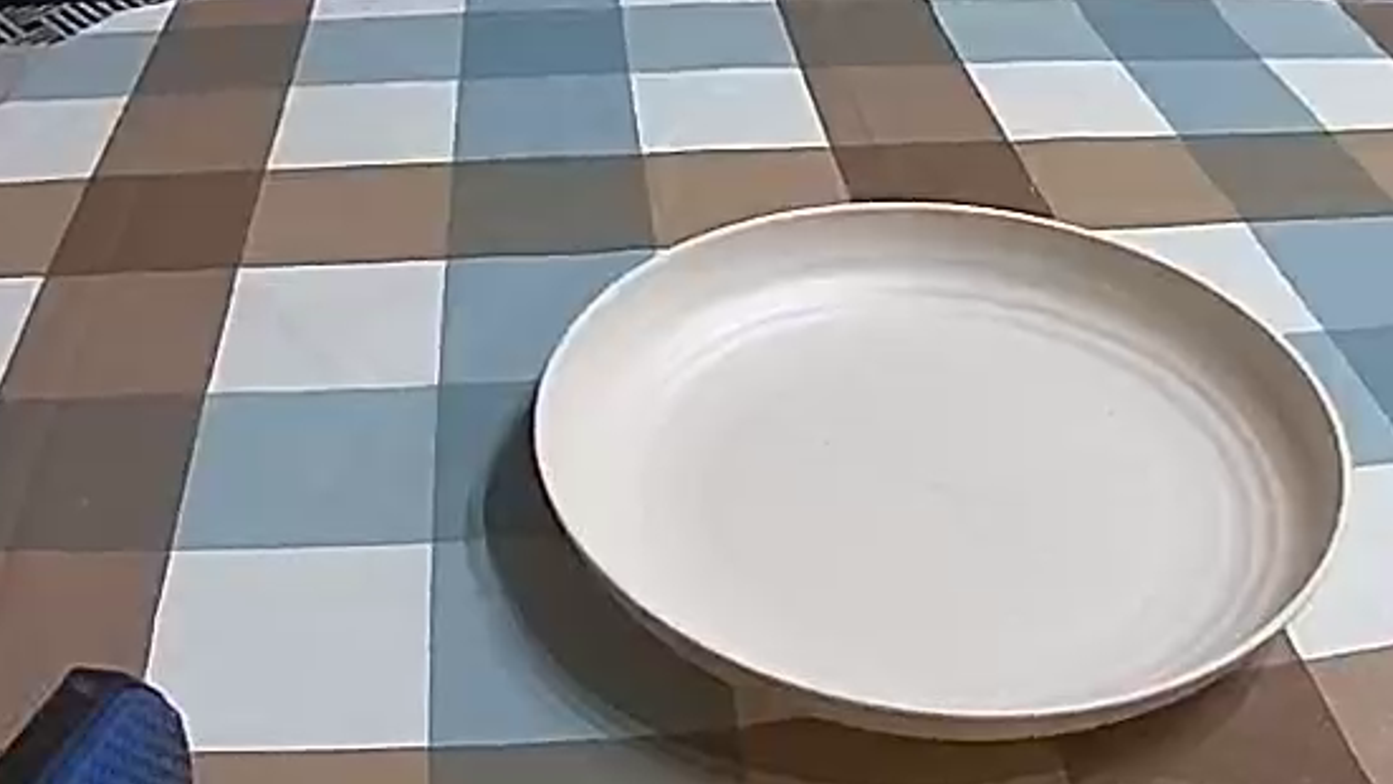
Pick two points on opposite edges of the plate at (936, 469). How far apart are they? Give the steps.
Actual span ~ 19.8 cm
Edge pixels: (538, 457), (1346, 484)
Apparent span = sqrt((1346 - 538)**2 + (484 - 457)**2) = 808 px
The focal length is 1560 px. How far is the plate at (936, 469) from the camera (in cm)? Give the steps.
Distance = focal length * actual span / apparent span = 1560 * 19.8 / 808 = 38.2 cm
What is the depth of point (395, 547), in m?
0.350
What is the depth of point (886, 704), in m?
0.285
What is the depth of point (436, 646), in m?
0.324
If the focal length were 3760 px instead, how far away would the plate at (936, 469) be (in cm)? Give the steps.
Distance = focal length * actual span / apparent span = 3760 * 19.8 / 808 = 92.1 cm
